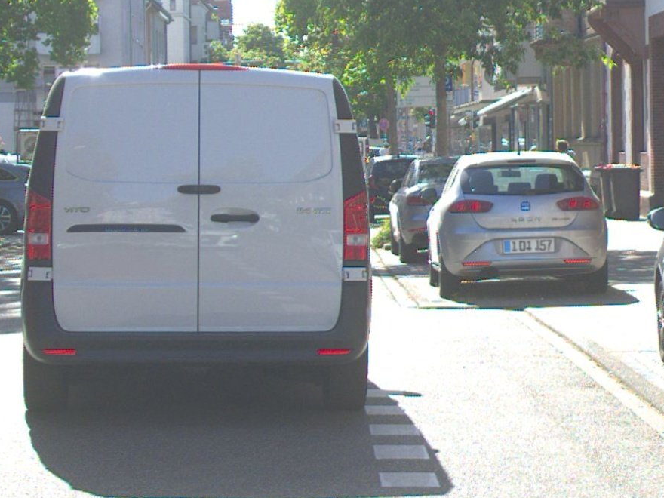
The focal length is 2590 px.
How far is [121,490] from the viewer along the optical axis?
11.1 metres

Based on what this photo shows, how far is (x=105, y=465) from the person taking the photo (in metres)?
12.0

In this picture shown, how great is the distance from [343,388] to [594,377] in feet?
12.4

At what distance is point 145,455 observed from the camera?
12549 mm

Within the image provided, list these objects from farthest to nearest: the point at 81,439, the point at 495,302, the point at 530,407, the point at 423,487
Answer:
the point at 495,302 → the point at 530,407 → the point at 81,439 → the point at 423,487

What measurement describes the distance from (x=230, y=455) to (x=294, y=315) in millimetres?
1149

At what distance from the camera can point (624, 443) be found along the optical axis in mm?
12957

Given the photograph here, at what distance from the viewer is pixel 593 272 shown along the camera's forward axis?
2621 centimetres

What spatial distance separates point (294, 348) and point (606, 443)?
165 cm

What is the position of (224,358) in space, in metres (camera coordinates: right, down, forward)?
(-0.54, 0.55, 13.11)

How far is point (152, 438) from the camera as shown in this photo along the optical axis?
1290 cm

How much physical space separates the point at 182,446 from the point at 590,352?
250 inches

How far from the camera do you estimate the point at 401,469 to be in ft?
38.8

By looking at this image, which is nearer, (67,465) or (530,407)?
(67,465)

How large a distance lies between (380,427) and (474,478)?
6.31 ft

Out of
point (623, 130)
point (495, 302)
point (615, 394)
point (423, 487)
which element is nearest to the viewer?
point (423, 487)

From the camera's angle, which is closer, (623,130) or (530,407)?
(530,407)

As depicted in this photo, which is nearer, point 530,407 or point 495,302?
point 530,407

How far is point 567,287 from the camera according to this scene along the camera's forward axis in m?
27.3

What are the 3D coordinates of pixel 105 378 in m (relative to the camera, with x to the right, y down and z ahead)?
(-1.20, 0.68, 13.83)

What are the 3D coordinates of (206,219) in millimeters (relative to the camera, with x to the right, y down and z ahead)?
(-631, -149, 13039)

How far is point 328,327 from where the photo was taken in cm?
1323

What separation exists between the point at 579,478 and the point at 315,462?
1276 mm
